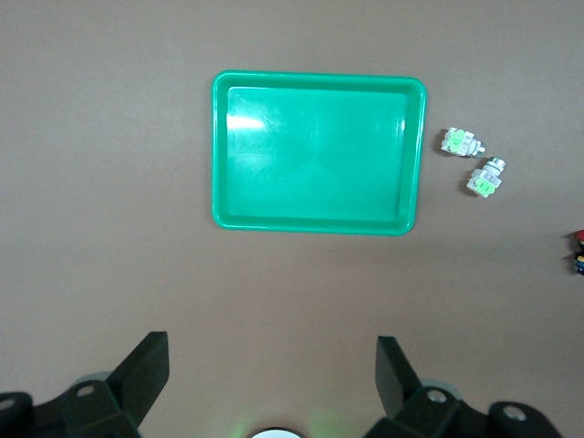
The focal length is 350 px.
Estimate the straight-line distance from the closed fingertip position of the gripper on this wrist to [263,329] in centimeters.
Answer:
51.2

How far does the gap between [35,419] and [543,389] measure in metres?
0.85

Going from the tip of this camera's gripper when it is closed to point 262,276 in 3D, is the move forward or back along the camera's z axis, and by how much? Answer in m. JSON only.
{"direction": "forward", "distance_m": 0.470}

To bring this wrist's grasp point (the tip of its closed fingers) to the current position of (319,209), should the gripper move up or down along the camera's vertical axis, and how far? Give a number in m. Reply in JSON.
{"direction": "up", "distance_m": 0.086}

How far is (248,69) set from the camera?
0.57 metres

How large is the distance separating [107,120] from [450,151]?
1.849 feet

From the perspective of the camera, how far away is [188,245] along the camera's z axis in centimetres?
62.4

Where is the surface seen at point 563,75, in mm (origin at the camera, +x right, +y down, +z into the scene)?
(434, -239, 567)

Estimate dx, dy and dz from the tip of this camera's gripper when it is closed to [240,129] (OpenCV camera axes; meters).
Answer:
(-0.080, -0.217, 0.420)

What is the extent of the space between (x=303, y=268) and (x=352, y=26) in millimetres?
406

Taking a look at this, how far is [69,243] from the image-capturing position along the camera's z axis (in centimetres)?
62.3

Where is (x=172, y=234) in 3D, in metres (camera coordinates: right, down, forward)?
(-0.214, 0.021, 0.620)

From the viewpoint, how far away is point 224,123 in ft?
1.90

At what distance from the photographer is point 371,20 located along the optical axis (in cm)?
55.2

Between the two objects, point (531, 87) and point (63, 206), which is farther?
point (63, 206)

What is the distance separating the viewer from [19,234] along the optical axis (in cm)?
61.9

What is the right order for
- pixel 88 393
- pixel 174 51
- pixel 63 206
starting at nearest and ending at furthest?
pixel 88 393
pixel 174 51
pixel 63 206

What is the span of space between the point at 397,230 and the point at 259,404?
0.43 meters

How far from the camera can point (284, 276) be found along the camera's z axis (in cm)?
63.5

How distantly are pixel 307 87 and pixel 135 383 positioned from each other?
0.53m

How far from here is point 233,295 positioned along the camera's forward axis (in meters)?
0.64

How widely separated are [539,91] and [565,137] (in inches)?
3.53

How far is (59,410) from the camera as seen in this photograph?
101 mm

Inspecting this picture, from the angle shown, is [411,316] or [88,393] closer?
[88,393]

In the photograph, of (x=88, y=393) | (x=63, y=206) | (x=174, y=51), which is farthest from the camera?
(x=63, y=206)

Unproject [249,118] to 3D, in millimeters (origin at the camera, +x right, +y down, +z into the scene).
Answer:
(-75, -172, 581)
